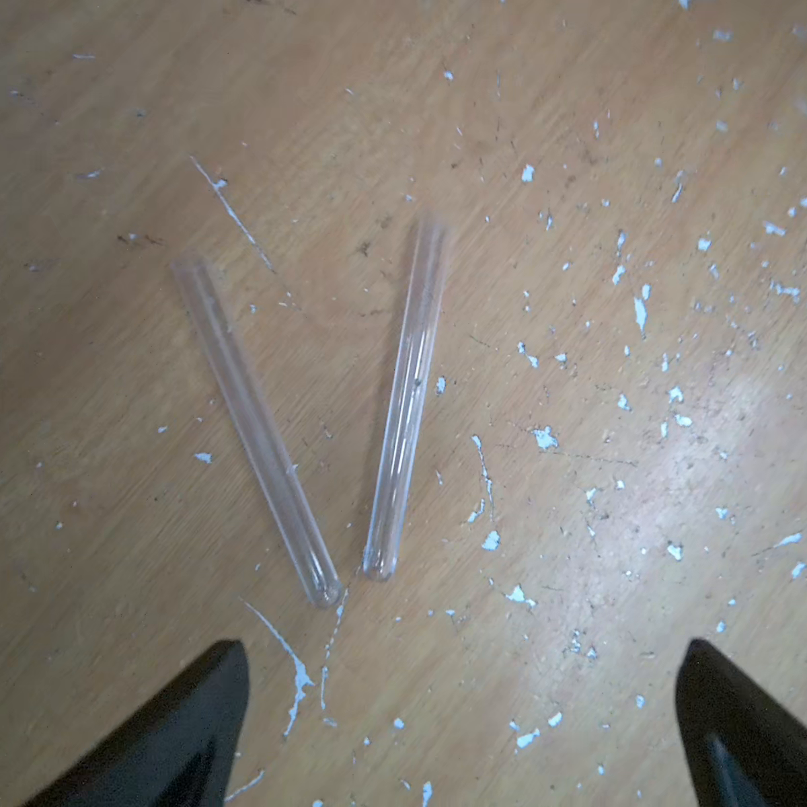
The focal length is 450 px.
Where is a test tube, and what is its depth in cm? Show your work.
Position in the image: (251, 415)
Opposite edges: (184, 258), (332, 606)
Span in pixels = sqrt((332 - 184)**2 + (606 - 258)**2) = 378 px
Actual span ~ 15.5 cm
Distance from the camera = focal length * actual span / span in pixels = 450 * 15.5 / 378 = 18.5 cm
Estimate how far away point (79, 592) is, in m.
0.19
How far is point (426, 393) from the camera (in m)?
0.20
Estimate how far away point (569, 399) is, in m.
0.21
